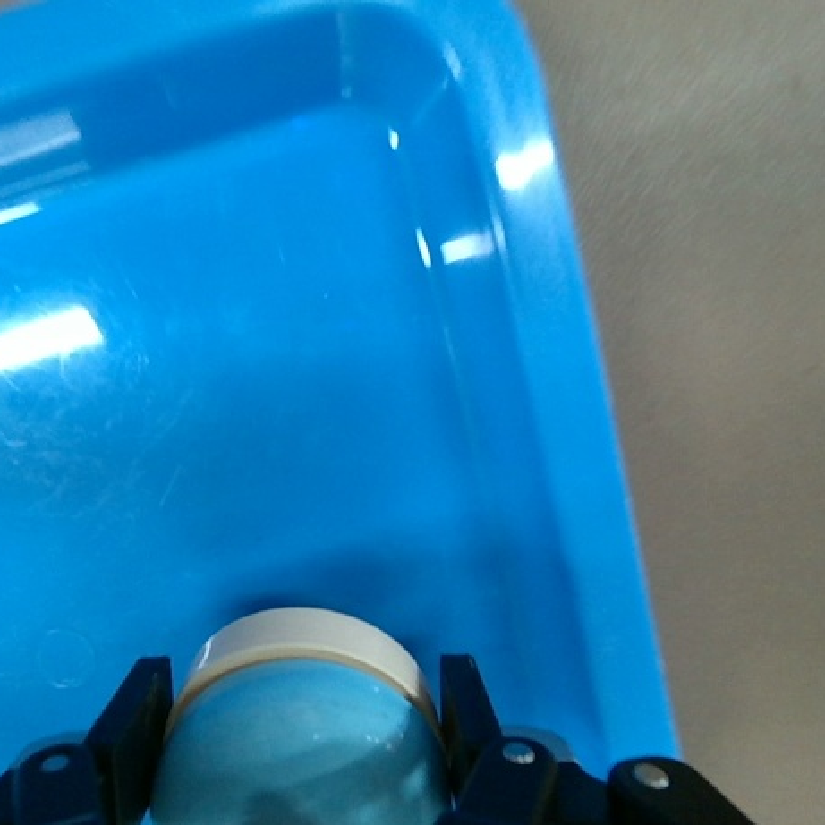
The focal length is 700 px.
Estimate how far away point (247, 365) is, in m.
0.161
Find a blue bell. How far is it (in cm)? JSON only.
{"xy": [299, 752], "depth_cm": 11.8}
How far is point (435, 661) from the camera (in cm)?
17.4
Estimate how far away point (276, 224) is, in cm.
15.4
